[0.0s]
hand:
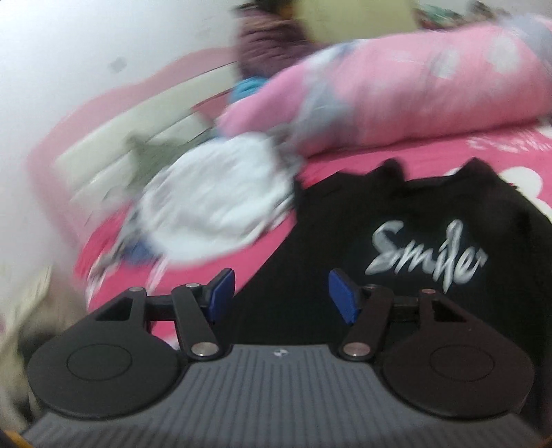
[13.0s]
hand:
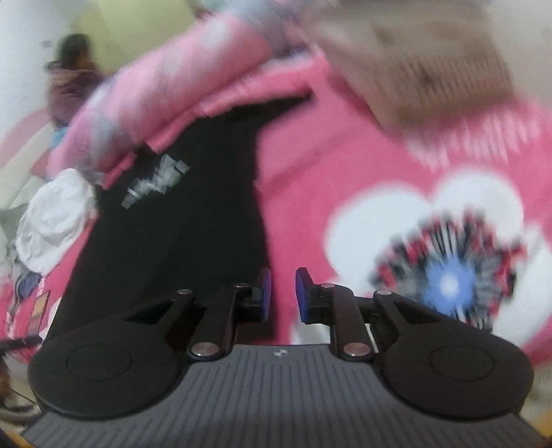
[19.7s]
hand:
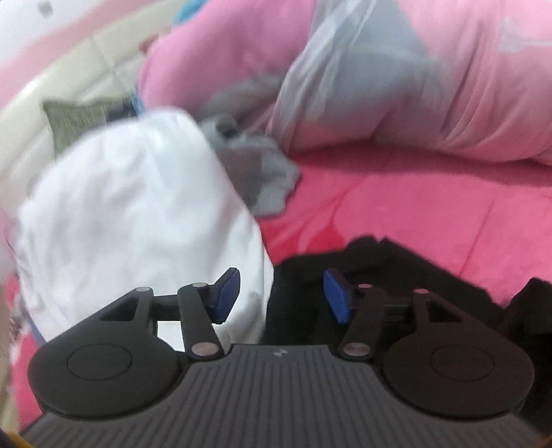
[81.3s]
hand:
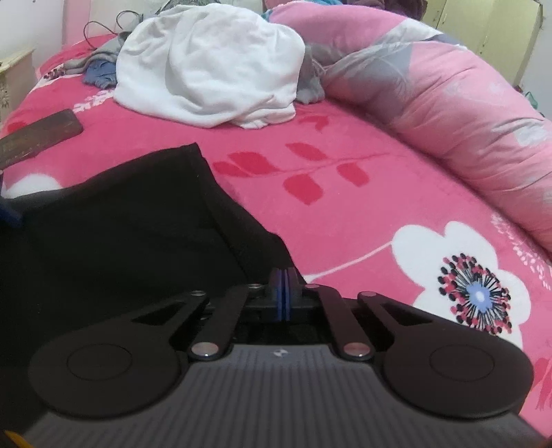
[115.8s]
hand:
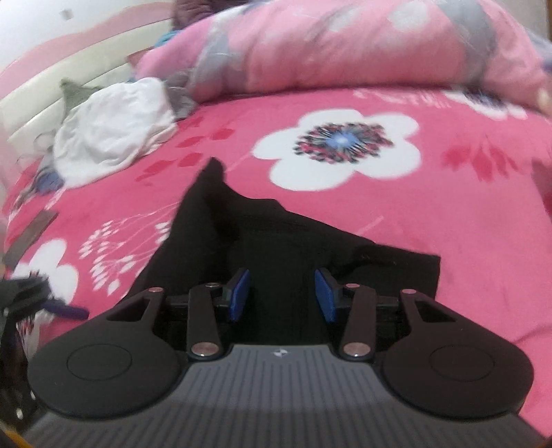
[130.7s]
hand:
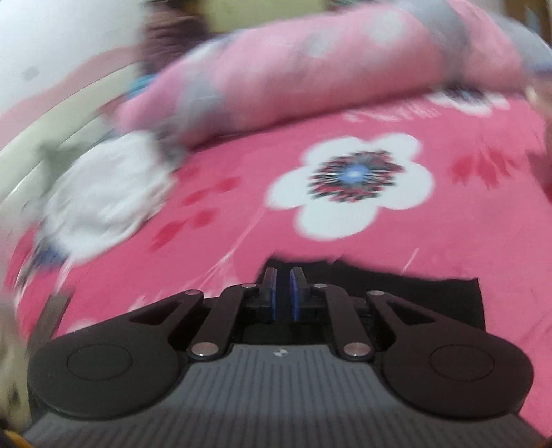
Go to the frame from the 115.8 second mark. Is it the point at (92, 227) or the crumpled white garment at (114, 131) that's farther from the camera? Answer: the crumpled white garment at (114, 131)
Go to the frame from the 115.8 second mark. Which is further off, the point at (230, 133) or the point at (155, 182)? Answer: the point at (230, 133)
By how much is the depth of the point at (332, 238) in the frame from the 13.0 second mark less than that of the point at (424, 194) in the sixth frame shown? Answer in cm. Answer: 7.2 cm
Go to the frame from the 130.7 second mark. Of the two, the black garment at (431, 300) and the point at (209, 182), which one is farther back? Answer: the point at (209, 182)
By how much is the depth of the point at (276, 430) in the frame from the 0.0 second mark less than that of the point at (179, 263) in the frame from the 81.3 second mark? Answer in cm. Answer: 12.5 cm
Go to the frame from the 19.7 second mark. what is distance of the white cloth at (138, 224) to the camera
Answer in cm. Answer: roughly 20.4 cm
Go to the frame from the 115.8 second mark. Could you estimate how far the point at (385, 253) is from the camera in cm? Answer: roughly 16.8 cm
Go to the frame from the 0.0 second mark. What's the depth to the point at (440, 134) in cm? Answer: roughly 47.5 cm
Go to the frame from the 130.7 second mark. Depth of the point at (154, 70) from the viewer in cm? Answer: roughly 75.3 cm
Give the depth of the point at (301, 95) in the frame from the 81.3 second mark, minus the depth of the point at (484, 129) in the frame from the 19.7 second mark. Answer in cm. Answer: 27.4 cm
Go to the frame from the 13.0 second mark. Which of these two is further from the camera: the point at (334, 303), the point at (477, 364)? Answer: the point at (334, 303)
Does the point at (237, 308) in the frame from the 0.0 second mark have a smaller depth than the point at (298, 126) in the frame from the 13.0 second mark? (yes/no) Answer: yes
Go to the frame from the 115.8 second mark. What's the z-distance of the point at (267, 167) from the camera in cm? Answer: roughly 33.8 cm
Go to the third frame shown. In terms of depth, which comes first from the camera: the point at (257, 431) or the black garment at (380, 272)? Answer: the point at (257, 431)
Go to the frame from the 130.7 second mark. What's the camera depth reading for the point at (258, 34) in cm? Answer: roughly 54.7 cm
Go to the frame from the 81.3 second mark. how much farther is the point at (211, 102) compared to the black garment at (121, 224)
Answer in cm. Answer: roughly 14.1 cm
